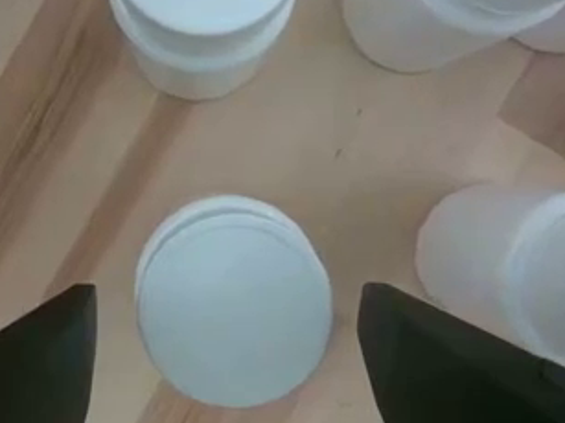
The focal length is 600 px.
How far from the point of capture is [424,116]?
185 mm

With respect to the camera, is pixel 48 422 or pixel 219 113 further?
pixel 219 113

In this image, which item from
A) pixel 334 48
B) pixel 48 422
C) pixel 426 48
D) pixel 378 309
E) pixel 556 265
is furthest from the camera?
pixel 334 48

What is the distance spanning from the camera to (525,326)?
0.442 feet

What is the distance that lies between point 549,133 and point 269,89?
0.274 ft

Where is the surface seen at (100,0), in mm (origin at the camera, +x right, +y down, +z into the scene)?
(-53, -62, 167)

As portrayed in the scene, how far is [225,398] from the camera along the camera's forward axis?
10.8 centimetres

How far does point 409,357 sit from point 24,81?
0.434 feet

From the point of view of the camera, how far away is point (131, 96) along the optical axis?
170 millimetres

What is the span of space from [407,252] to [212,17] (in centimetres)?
10.6

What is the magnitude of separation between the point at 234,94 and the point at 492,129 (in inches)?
3.02

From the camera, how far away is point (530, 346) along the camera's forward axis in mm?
137

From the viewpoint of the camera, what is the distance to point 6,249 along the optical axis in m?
0.167

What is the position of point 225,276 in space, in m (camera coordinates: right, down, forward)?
(-0.011, 0.012, 0.107)

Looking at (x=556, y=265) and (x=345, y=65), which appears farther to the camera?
(x=345, y=65)

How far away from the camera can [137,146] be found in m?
0.171

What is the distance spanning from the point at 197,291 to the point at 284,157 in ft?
0.262

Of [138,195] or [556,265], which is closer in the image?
[556,265]

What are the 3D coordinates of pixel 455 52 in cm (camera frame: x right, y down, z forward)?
(4.2, -4.0, 15.8)

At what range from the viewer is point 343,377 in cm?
18.6

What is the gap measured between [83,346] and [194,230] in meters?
0.028

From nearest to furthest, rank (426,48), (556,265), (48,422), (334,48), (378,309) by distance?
(48,422) < (378,309) < (556,265) < (426,48) < (334,48)

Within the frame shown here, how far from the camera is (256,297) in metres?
0.108
